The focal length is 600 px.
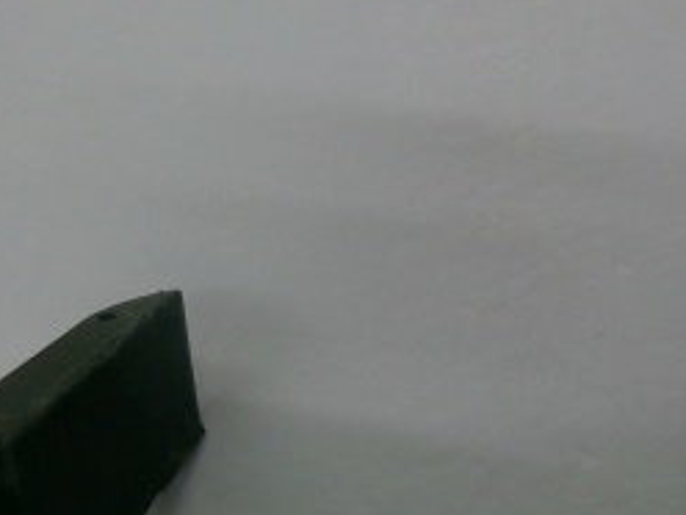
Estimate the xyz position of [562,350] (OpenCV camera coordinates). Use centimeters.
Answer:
(4.4, 1.9, 11.6)

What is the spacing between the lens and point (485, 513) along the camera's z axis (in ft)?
0.353

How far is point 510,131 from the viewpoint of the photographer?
0.450 feet

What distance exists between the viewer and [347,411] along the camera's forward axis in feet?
0.390

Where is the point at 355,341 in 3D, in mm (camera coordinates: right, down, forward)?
(3, 17, 124)

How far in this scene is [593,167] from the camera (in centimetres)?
13.0

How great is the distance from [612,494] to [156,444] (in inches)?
3.14

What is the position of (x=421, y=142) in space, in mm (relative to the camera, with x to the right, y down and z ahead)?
(19, -27, 139)

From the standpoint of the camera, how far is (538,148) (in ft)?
0.440

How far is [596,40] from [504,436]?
0.329 ft

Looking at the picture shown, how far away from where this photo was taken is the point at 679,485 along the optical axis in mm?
104

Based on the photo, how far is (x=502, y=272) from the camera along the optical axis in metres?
0.124

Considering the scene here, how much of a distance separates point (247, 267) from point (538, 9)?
98 millimetres

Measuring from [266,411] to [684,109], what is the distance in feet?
0.382

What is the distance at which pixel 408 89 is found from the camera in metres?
0.146

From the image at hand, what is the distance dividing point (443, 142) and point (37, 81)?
10.3 cm

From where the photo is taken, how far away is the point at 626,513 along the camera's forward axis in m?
0.103

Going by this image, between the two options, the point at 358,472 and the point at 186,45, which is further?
the point at 186,45

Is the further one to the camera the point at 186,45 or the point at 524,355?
the point at 186,45

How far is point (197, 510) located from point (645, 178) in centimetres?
11.6
